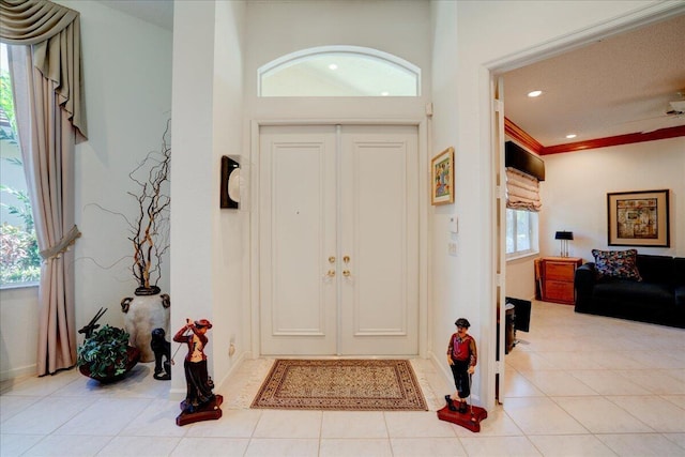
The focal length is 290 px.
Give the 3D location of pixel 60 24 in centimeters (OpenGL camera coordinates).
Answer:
(-244, 177, -254)

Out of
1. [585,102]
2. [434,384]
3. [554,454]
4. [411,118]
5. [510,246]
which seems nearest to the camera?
[554,454]

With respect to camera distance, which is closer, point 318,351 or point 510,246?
point 318,351

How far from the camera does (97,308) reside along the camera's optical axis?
9.02ft

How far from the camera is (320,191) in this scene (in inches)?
111

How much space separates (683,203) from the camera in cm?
452

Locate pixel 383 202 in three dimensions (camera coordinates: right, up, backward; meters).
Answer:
(0.39, 0.25, -2.81)

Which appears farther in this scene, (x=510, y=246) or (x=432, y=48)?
(x=510, y=246)

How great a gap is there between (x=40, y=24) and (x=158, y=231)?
1939mm

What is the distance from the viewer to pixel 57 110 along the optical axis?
255 cm

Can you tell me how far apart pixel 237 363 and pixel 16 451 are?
50.9 inches

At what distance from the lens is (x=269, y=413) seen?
78.9 inches

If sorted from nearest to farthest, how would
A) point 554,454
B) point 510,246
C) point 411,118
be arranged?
point 554,454, point 411,118, point 510,246

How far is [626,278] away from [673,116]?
7.54ft

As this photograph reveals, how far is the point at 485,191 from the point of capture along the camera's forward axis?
1.97 metres

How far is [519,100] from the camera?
3.70 metres

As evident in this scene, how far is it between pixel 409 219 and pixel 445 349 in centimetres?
116

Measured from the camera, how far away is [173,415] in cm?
197

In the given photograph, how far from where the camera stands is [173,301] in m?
2.14

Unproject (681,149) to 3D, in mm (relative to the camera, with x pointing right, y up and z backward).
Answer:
(5237, 1225, -4539)

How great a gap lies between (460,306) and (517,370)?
1099mm

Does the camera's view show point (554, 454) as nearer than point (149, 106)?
Yes

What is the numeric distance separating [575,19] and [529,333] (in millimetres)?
3247
